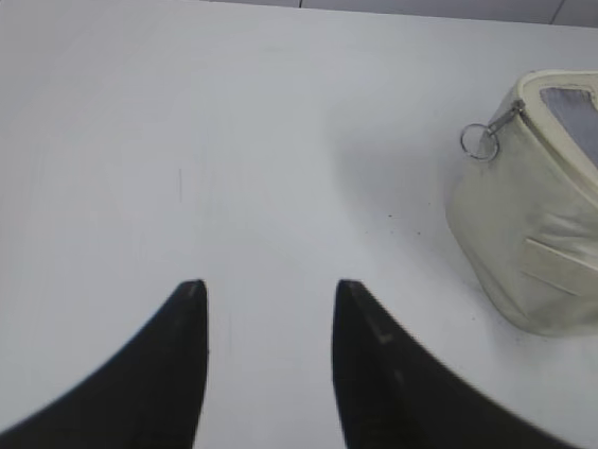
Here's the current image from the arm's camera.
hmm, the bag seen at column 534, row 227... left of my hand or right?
right
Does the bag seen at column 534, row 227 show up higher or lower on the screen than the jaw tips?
higher
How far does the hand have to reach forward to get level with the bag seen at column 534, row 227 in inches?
8.5
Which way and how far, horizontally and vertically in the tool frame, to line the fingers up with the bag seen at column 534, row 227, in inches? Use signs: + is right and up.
7.1, -3.2
